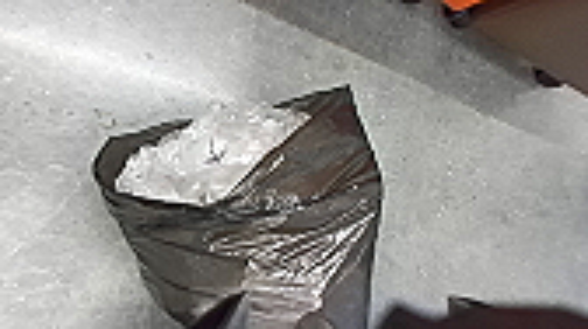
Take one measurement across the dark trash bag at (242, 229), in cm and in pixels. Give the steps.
True size ≈ 25.3 cm
Edge pixels: (139, 251), (379, 202)
Apparent size = √((379 − 139)² + (251 − 202)²) = 245 px
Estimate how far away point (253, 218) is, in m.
0.28
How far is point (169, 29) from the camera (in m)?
0.47
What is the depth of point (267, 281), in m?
0.30
